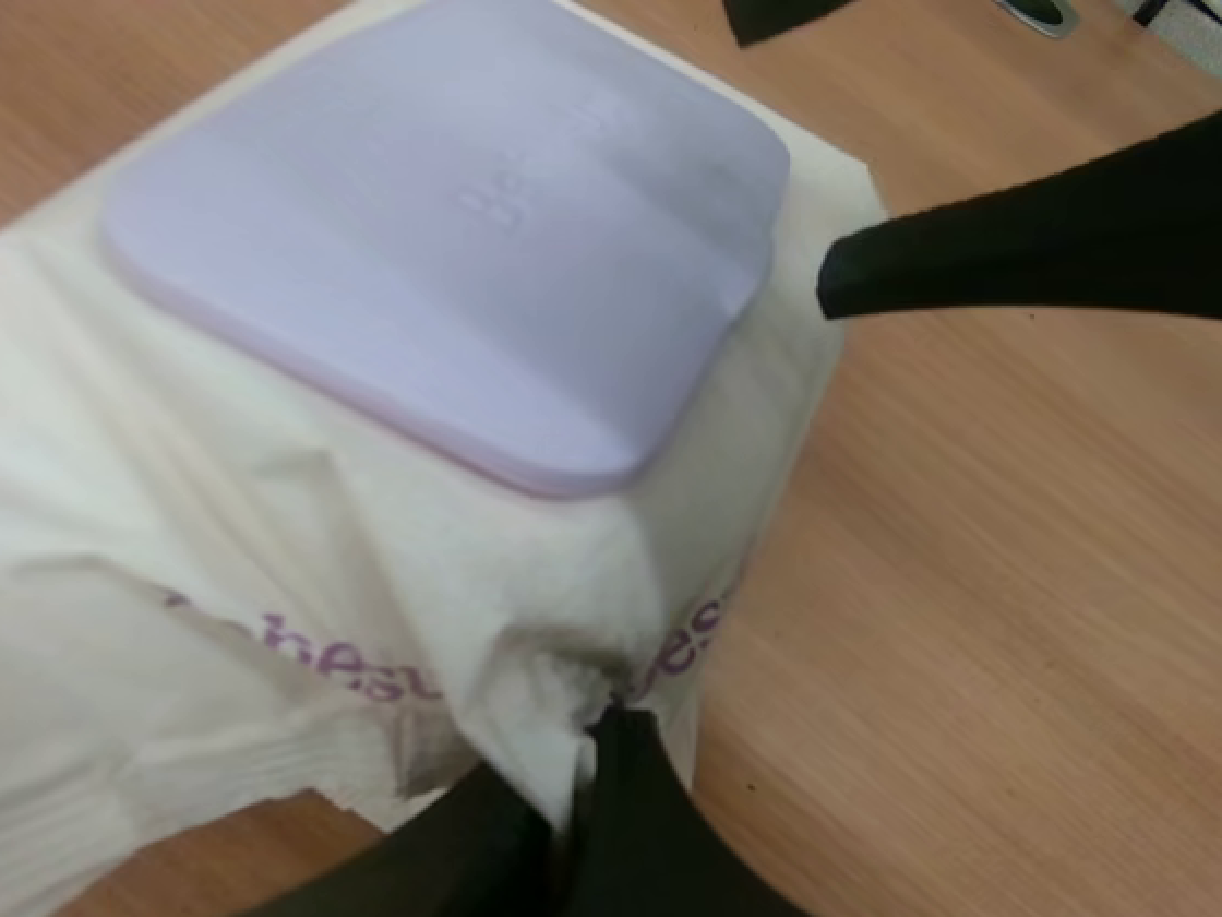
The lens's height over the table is 158 mm.
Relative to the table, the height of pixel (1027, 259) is 107 mm.
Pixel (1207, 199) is 124 mm above the table.
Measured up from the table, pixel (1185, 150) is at 126 mm.
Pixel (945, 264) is 100 mm above the table.
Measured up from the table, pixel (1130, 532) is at 0 mm.
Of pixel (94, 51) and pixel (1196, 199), pixel (1196, 199) is higher.
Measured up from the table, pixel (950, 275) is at 100 mm.
